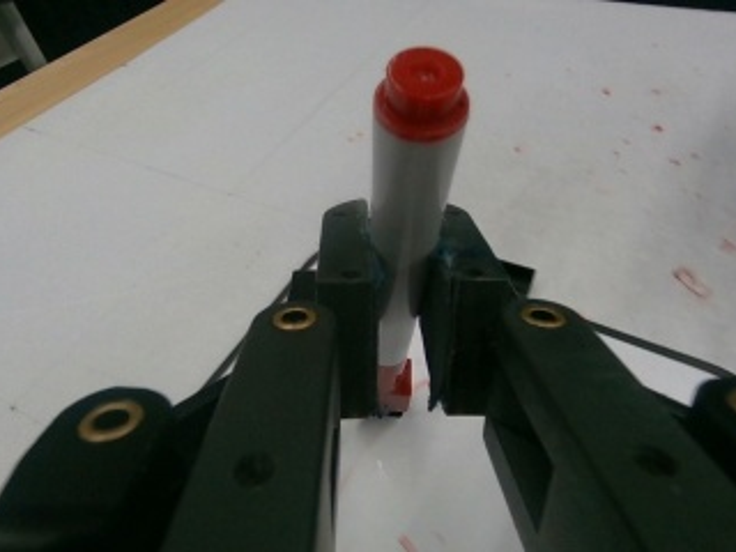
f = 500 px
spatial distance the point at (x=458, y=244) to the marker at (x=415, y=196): 1.8cm
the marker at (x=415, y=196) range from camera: 8.1cm
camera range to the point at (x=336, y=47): 32.9cm
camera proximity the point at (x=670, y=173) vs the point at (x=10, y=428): the point at (x=10, y=428)
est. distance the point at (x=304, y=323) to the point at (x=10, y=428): 14.2cm
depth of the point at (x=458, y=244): 9.5cm
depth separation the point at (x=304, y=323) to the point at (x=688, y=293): 10.6cm
